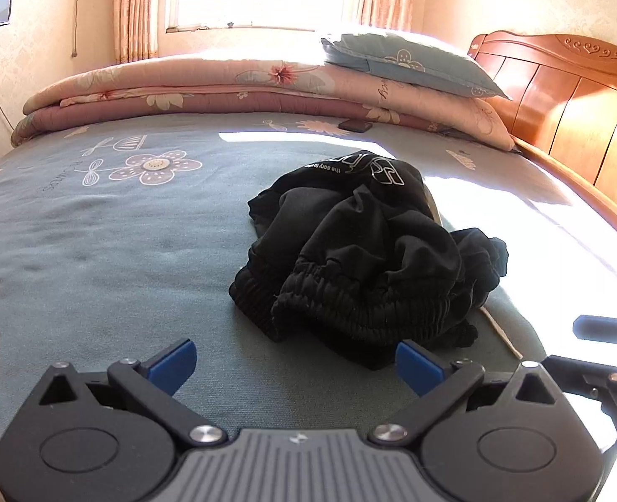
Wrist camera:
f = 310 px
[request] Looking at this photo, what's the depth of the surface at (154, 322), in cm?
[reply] 23.9 cm
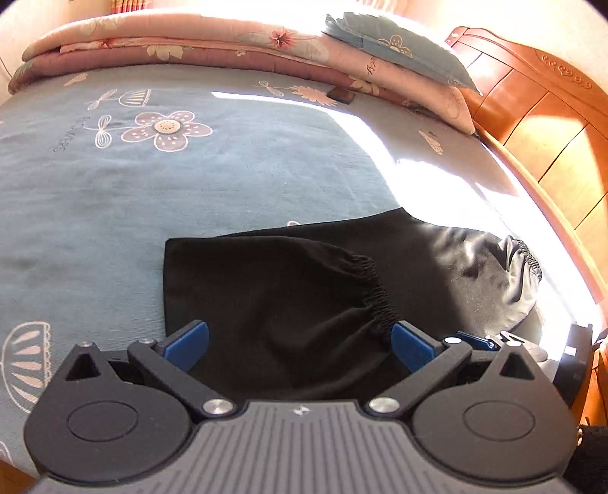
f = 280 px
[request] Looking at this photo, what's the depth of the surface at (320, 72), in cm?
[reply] 85.0 cm
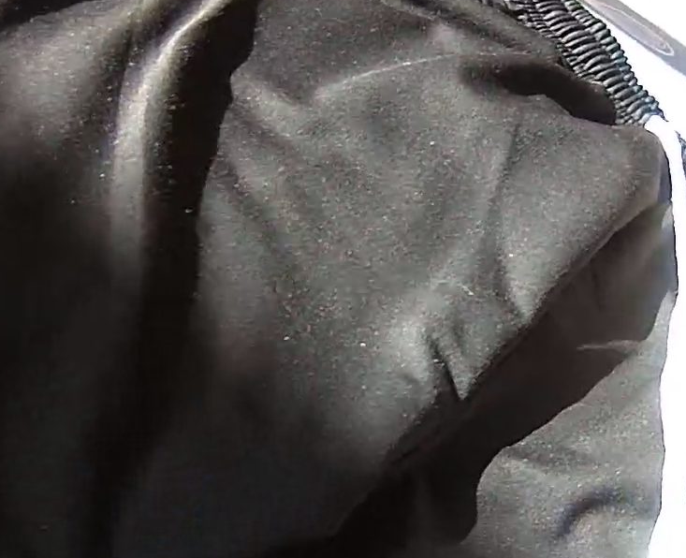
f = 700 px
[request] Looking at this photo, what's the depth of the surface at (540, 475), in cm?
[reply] 19.4 cm
